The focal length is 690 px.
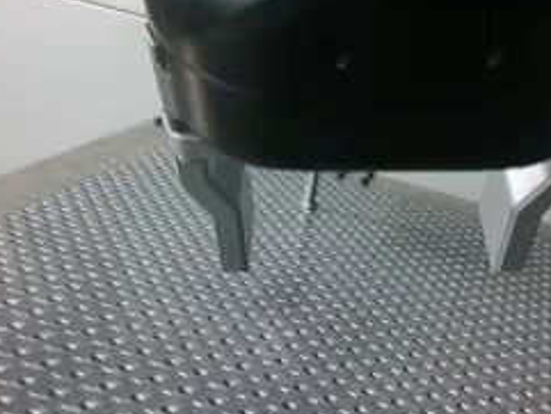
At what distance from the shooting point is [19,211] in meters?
0.60

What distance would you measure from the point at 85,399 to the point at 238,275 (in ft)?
0.61

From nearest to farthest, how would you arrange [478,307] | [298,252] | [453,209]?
[478,307], [298,252], [453,209]

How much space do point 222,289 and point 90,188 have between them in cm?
20.2

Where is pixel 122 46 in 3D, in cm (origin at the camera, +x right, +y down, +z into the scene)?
(-30.4, -31.8, 142.2)

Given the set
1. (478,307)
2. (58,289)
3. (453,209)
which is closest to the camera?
(58,289)

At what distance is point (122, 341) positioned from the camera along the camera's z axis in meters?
0.45

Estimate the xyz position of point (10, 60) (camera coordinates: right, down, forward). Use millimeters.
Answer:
(-560, -309, 1528)

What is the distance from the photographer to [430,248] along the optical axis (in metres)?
0.67

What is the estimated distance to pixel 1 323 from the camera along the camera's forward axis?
45.0 centimetres

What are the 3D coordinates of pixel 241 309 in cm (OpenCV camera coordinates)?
(-2.5, 7.6, 50.9)

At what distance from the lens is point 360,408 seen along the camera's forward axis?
428mm

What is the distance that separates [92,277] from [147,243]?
7.3cm

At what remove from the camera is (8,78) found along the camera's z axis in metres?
1.55

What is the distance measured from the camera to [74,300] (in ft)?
1.60

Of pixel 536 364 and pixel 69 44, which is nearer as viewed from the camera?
pixel 536 364

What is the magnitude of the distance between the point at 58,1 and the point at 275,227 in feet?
3.26

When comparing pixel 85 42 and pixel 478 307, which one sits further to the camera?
pixel 85 42

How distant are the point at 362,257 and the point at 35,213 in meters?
0.28

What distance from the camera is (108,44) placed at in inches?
56.35

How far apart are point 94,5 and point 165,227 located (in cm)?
93.7

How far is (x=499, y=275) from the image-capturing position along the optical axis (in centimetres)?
63.7

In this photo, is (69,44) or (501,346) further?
(69,44)
